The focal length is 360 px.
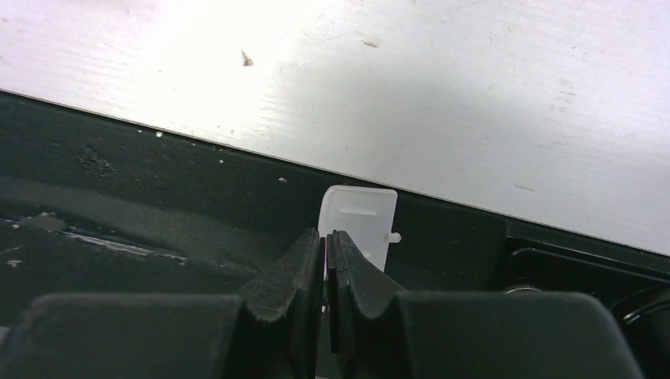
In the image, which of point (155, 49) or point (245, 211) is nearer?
point (155, 49)

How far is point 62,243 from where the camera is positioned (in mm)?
172

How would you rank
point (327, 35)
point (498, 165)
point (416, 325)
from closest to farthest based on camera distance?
point (416, 325) < point (327, 35) < point (498, 165)

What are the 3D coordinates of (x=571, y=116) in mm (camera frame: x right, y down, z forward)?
(102, -32, 154)

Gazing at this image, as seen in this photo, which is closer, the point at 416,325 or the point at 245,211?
the point at 416,325

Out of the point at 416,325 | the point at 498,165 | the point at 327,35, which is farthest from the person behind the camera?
the point at 498,165

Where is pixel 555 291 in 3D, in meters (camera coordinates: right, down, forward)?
(0.116, 0.054, 0.187)

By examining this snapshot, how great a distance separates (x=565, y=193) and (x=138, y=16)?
7.88 inches

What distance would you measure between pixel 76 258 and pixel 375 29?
0.179 metres

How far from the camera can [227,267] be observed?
18.0 centimetres

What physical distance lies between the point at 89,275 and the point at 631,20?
269 millimetres

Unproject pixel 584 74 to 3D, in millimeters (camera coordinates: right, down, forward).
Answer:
(103, -48, 147)

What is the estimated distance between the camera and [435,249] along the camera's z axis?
0.590 feet

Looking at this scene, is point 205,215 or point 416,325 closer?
point 416,325

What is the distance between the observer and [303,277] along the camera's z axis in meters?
0.094

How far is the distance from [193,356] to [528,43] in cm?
16.1

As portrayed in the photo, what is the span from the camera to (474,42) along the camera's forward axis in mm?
142

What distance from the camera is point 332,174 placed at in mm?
163

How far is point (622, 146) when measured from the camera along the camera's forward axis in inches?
6.29

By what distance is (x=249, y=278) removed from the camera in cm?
18.3

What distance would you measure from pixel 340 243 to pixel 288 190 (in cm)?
5.3

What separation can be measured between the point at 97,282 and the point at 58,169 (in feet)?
0.203

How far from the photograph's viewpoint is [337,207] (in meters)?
0.169
